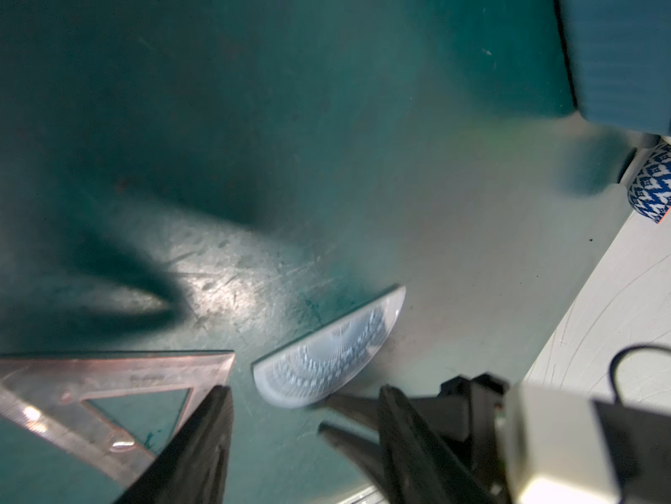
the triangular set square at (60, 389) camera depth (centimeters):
8.2
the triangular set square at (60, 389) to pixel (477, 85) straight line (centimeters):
21.2
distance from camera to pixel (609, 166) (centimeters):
37.2
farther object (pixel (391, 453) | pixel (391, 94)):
pixel (391, 94)
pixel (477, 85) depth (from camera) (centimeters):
15.0
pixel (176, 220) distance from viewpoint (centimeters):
8.4
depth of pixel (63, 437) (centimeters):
9.0
